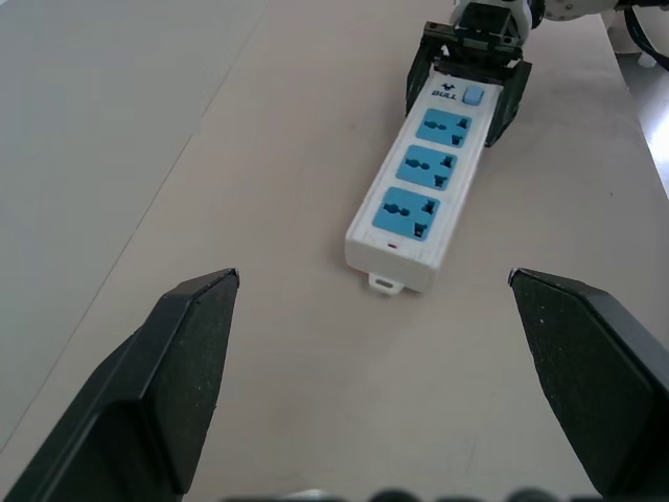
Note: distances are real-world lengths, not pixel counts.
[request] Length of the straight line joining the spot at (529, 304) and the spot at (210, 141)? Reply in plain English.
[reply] The vector from the spot at (529, 304) to the spot at (210, 141) has a length of 320 mm.
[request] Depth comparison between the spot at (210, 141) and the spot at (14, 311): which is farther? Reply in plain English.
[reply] In this photo, of the spot at (210, 141) and the spot at (14, 311), the more distant one is the spot at (210, 141).
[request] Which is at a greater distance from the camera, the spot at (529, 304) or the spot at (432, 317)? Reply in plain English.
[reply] Of the two, the spot at (529, 304) and the spot at (432, 317), the farther is the spot at (432, 317).
